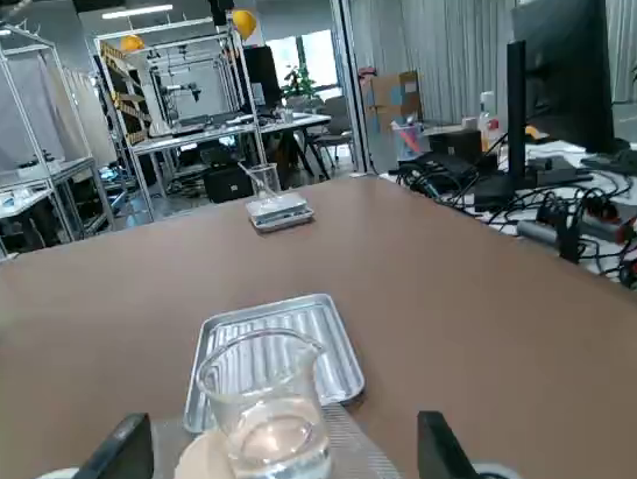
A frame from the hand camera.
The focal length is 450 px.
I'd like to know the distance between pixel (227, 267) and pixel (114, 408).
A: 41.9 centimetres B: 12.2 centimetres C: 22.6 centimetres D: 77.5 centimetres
A: 41.9 centimetres
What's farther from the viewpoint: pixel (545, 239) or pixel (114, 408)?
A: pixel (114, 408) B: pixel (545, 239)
B: pixel (545, 239)
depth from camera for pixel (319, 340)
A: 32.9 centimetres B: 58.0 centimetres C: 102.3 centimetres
B: 58.0 centimetres
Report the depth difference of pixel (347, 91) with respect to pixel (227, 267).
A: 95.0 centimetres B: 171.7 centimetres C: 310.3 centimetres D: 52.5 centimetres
D: 52.5 centimetres
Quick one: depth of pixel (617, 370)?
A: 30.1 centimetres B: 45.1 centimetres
B: 45.1 centimetres
